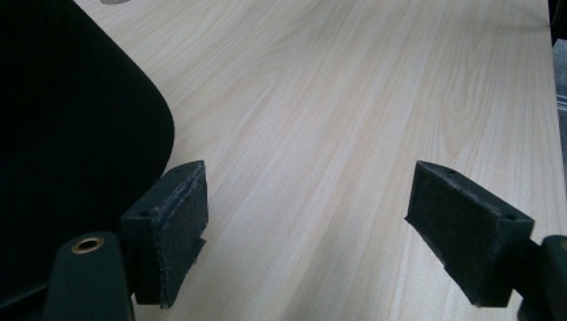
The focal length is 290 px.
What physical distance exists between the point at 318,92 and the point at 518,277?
21.3 centimetres

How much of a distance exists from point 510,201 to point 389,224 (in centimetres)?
8.2

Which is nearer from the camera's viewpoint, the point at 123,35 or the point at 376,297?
the point at 376,297

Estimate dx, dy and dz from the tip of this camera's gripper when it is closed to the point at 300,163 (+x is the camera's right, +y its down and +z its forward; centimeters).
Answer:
(0.2, -0.5, 9.8)

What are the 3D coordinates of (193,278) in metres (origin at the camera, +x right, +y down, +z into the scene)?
(-0.052, 0.068, 0.166)

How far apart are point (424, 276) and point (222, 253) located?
0.382 ft

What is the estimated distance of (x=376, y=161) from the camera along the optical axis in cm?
21.1

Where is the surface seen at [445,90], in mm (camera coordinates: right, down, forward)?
(143, -62, 254)

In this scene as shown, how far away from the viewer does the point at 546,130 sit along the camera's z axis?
222 mm

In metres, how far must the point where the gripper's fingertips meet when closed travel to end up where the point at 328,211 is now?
0.081

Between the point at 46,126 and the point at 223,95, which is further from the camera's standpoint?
the point at 223,95

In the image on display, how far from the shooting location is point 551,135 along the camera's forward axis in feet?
0.716

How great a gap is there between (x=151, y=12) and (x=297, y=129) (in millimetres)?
274

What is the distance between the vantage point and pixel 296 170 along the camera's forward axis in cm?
20.9

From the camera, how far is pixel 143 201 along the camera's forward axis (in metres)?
0.072

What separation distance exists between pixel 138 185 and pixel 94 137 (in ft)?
0.114

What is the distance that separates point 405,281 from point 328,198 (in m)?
0.066

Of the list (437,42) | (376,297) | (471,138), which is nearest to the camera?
(376,297)

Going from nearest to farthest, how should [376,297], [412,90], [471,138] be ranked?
[376,297]
[471,138]
[412,90]

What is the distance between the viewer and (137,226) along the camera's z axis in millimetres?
65

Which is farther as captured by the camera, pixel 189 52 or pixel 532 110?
pixel 189 52

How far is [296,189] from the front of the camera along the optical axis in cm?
19.9

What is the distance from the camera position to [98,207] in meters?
0.147

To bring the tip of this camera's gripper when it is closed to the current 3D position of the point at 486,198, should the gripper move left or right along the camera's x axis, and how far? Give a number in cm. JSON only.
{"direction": "right", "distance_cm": 4.1}

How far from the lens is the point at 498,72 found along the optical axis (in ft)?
0.873

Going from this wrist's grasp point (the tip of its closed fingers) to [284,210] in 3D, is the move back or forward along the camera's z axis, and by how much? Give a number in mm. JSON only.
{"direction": "forward", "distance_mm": 76}

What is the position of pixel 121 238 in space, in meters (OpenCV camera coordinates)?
(-0.037, 0.018, 0.066)
